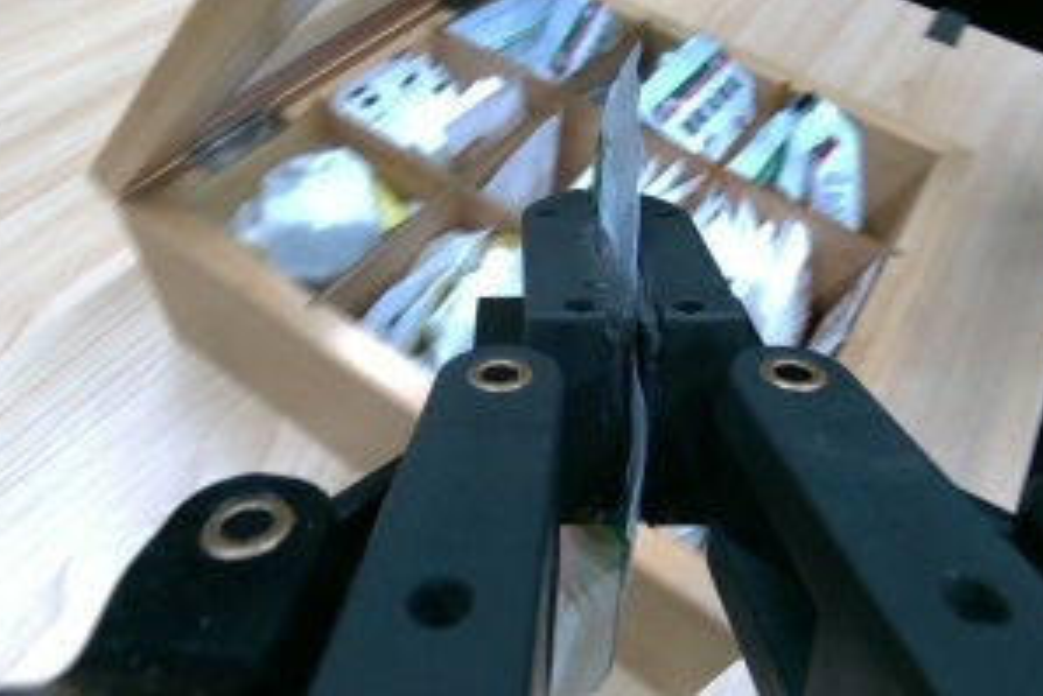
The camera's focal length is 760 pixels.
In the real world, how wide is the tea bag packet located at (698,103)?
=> 0.046 meters
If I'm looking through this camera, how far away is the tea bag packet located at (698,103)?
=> 0.313 meters
